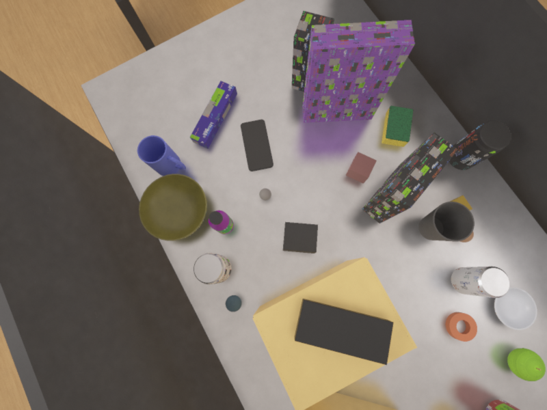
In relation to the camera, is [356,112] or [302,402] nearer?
[302,402]

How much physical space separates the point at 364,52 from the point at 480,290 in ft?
1.803

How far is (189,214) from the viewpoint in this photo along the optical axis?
2.781 feet

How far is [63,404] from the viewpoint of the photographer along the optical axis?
1.465 ft

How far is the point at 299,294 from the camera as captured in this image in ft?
2.053

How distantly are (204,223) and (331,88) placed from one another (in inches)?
18.19

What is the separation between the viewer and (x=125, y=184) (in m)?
1.232

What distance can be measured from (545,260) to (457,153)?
1.129 ft

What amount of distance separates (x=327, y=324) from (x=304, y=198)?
35.9 centimetres

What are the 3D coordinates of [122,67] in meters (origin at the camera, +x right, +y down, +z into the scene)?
(-0.450, -0.410, 0.952)

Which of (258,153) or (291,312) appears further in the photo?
(258,153)

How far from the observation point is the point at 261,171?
87.1 cm

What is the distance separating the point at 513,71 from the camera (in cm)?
70.5

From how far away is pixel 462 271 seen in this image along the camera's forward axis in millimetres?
756

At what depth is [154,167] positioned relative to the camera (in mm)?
802

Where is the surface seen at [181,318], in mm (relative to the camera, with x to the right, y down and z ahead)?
(-296, 367, 1026)

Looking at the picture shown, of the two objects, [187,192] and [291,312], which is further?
[187,192]
